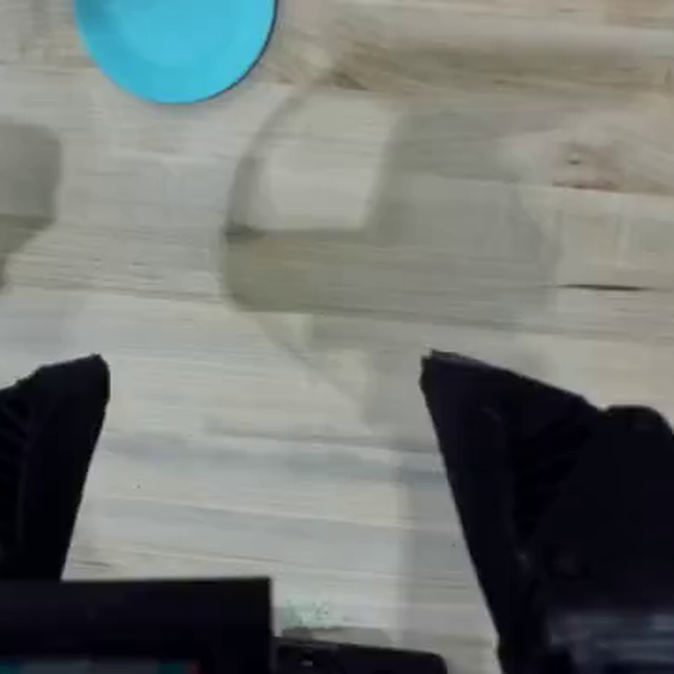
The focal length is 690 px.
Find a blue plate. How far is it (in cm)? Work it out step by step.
Location: (175, 49)
Edge pixels: (88, 51), (263, 51)
Size in the image = 263 - 88 = 175 px
True size ≈ 10.1 cm
Distance = focal length * true size / size in the image = 690 * 10.1 / 175 = 39.8 cm
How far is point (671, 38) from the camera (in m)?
0.384
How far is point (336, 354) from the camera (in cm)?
44.1
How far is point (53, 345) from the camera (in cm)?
45.1
